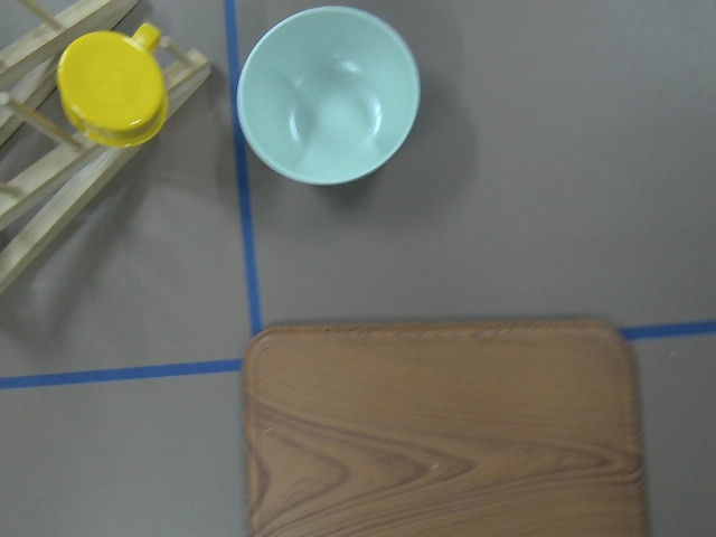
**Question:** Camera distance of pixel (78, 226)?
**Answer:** Somewhere near 461 mm.

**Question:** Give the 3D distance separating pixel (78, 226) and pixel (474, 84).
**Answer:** Around 363 mm, point to point.

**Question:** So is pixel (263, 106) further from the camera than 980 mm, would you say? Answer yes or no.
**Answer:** no

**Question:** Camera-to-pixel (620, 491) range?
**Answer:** The depth is 375 mm.

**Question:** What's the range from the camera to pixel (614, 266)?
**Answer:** Roughly 402 mm from the viewpoint.

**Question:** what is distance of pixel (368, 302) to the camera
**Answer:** I'd estimate 424 mm.

